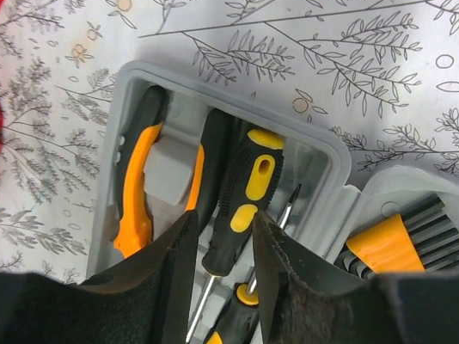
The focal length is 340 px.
[request] Should someone behind the camera, looking the same way, grab the orange-and-black pliers seen at (142, 133) with their right or left hand if they want to reach across their body?
[1] right
[2] left
[reply] [1] right
[request] Which way, left or right, should a helper shove the orange-and-black pliers seen at (142, 133), as seen by the camera, so the gap between it and the gripper shrinks?
[1] right
[2] left
[reply] [1] right
[request] In which direction, left or right, would the case seen at (333, 209) travel across the frame if it were brought toward the middle?
[1] left
[2] right
[reply] [1] left
[request] In a left-to-right mirrored copy of this picture, which half holds the part of the case seen at (333, 209): left or right?
[1] right
[2] left
[reply] [2] left
